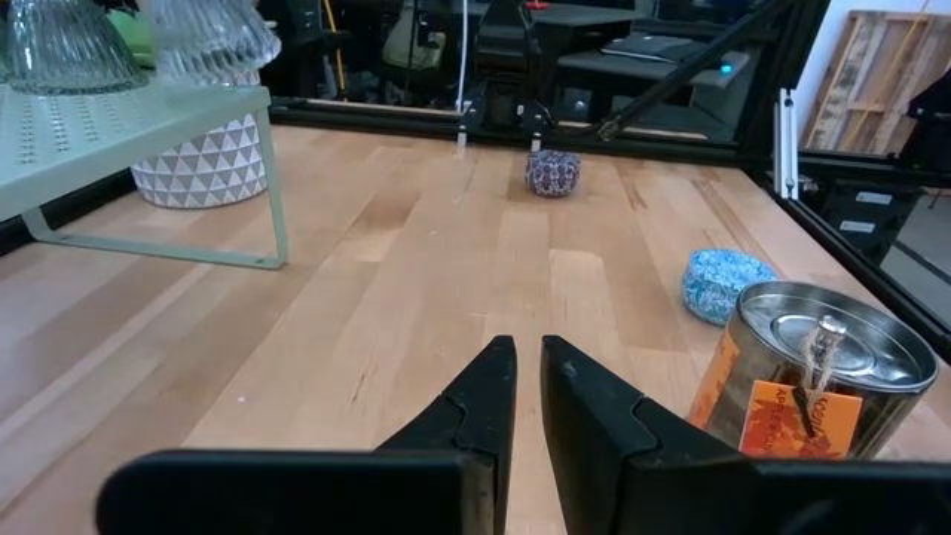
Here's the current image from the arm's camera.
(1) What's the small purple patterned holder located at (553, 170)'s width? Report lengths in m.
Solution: Something like 0.060 m.
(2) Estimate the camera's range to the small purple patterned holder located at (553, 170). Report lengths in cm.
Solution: I'd say 52.8 cm.
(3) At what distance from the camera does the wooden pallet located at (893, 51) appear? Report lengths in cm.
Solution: Depth: 315.7 cm.
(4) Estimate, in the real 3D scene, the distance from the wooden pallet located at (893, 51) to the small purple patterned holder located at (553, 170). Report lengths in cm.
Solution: Looks like 397.9 cm.
